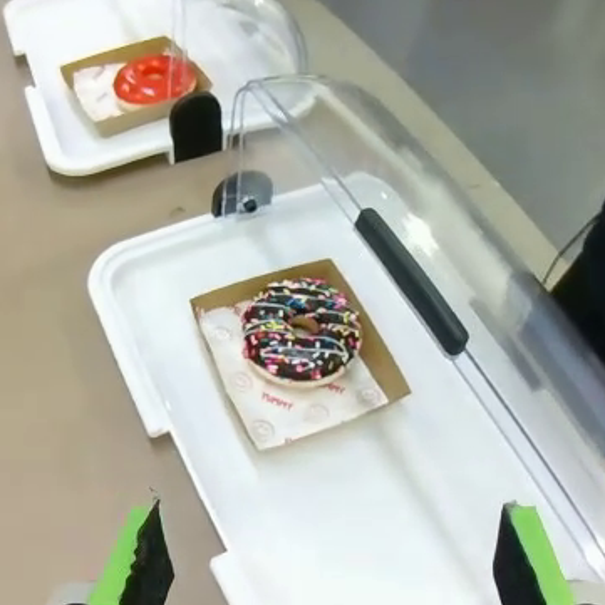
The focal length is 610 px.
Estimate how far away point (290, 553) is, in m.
0.409
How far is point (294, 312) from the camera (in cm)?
47.2
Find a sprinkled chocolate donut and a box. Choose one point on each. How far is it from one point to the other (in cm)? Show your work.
Sprinkled chocolate donut: pixel (305, 304), depth ≈ 47.7 cm
Box: pixel (282, 429), depth ≈ 45.3 cm
Offset across the image ≈ 9.8 cm
Depth offset = 47.7 - 45.3 = 2.4 cm
Distance = sqrt(offset across the image^2 + depth offset^2) = sqrt(9.8^2 + 2.4^2) = 10.1 cm
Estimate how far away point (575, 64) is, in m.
2.665
